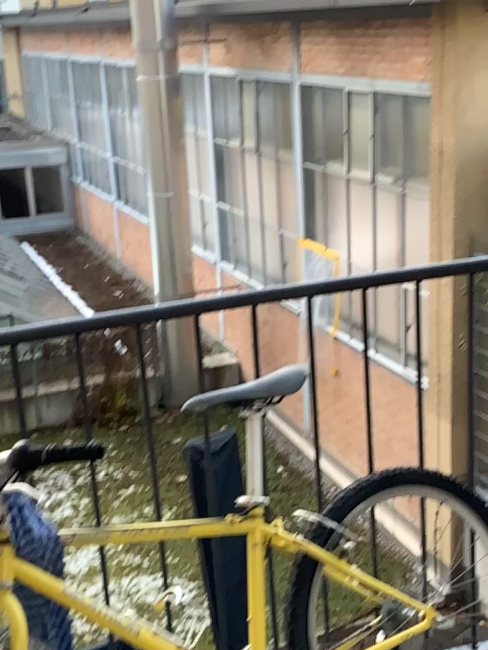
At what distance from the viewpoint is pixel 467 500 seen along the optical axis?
8.00 ft

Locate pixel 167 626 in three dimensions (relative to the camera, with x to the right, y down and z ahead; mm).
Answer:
(-150, 590, 2065)

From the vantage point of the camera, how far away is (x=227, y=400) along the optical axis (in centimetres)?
216

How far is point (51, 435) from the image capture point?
6.73 ft

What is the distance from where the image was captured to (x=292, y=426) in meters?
2.30

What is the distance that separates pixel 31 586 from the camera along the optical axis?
1.88m

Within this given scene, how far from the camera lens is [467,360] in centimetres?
240

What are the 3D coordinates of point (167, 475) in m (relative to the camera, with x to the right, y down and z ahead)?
(-0.15, 0.30, 2.09)

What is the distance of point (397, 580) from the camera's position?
2.35 metres

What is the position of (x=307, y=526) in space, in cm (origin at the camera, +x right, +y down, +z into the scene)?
(14, 43, 228)

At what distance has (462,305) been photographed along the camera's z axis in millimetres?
2369

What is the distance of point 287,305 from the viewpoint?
2.24 metres
